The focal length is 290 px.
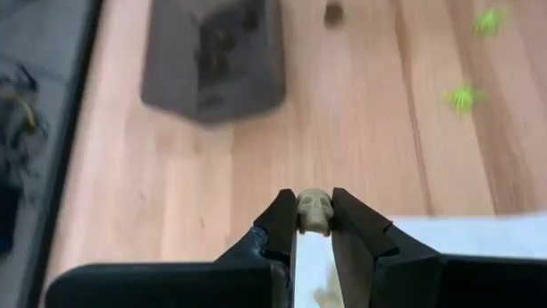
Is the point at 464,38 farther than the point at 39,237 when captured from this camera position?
No

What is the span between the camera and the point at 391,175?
0.253 meters

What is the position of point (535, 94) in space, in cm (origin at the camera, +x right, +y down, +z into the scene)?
(20.9, -4.7, 22.4)

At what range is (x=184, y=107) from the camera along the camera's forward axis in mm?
294

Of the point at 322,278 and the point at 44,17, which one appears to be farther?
the point at 44,17

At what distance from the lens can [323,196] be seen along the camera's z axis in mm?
99

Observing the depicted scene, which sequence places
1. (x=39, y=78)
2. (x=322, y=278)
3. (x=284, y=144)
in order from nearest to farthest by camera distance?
(x=322, y=278), (x=284, y=144), (x=39, y=78)

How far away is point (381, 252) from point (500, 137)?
233mm

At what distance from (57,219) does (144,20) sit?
1.127 ft

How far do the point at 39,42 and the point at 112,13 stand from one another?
2.718 m

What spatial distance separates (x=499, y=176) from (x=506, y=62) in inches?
3.93

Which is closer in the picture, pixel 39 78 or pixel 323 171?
pixel 323 171

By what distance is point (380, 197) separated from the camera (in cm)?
25.2

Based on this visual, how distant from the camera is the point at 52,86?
90.06 inches

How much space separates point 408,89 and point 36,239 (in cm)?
52.1

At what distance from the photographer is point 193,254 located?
0.317 meters

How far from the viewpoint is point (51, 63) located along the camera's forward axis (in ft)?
7.647

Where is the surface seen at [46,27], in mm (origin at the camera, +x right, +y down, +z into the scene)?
(-1982, -1101, 2547)

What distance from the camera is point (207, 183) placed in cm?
33.6

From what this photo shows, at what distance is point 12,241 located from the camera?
1.935m

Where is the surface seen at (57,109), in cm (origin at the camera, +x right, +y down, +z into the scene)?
(-160.1, -32.7, 216.1)

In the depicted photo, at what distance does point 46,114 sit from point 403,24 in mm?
2672

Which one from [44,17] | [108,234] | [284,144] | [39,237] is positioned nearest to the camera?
[284,144]
